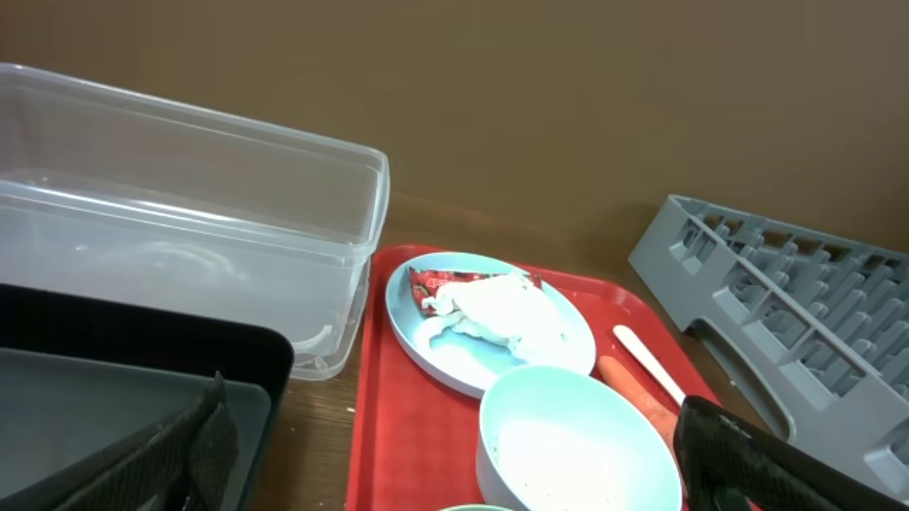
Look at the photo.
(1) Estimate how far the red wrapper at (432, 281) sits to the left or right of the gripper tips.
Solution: left by 21 mm
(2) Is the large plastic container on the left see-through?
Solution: Yes, it is.
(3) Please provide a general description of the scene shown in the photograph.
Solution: A red tray on a brown wooden surface holds tableware, including a pale plate with discarded items on it, and utensils. A clear plastic container and a dark bin stand to the left, while a grey rack is positioned to the right. Dark gripper fingers are visible near the lower edge of the view, and a plain brown wall forms the background.
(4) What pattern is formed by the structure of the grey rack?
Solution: Rows of slats and openings
